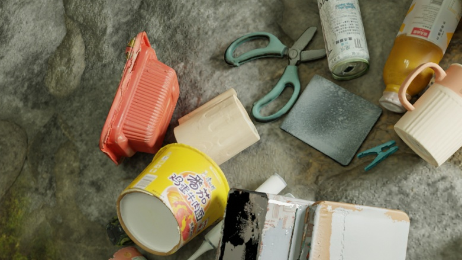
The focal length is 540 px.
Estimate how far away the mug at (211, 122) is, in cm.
82.7
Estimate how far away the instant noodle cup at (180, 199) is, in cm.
76.5
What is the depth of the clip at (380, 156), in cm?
75.2
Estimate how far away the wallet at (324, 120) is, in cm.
78.8
